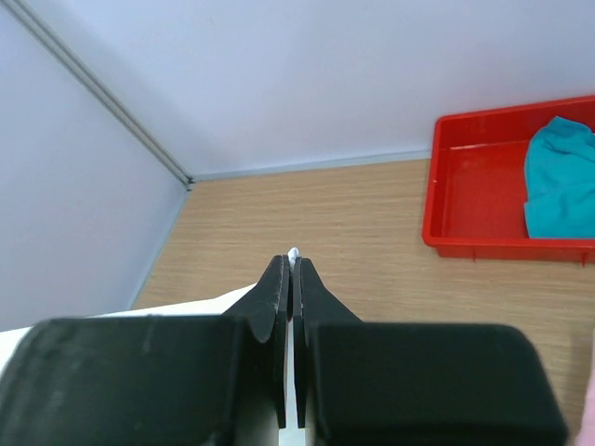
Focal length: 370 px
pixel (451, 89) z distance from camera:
66 centimetres
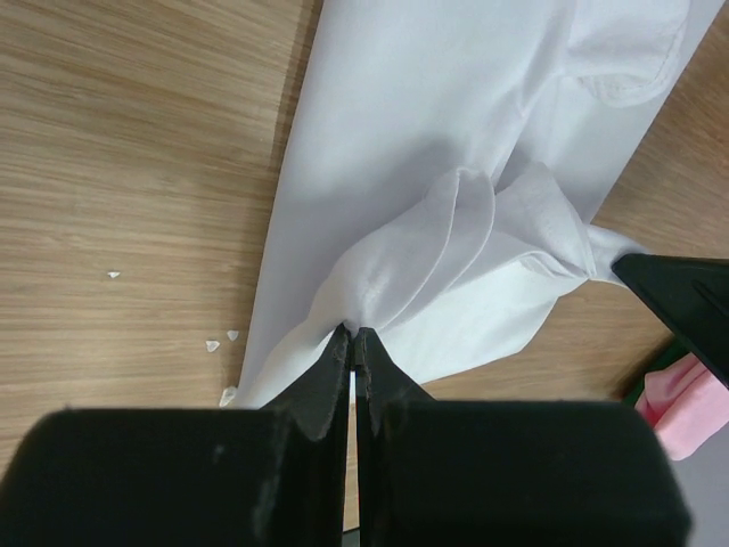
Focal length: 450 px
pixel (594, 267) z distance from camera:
24 centimetres
